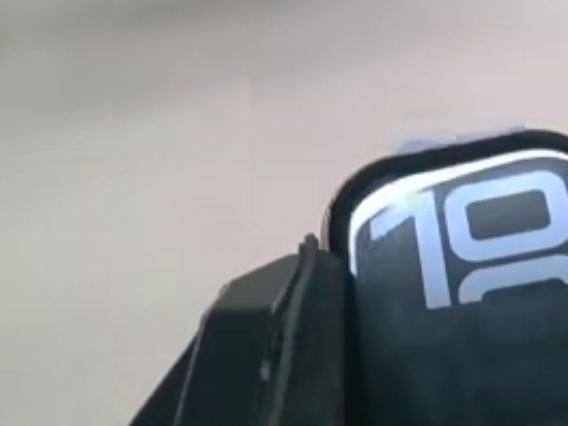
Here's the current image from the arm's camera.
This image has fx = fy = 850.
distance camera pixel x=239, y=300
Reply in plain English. From the viewpoint of this photo, pixel x=239, y=300 is 4 in away.
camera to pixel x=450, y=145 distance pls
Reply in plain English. In camera coordinates, pixel x=450, y=145 has a depth of 4 in.
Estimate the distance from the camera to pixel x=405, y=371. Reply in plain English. The photo places pixel x=405, y=371 at a depth of 4 in.
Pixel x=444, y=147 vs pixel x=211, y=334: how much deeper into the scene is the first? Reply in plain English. Pixel x=444, y=147 sits deeper in the scene than pixel x=211, y=334, by 1 in.
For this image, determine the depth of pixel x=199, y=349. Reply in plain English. The camera sees pixel x=199, y=349 at a depth of 3 in.
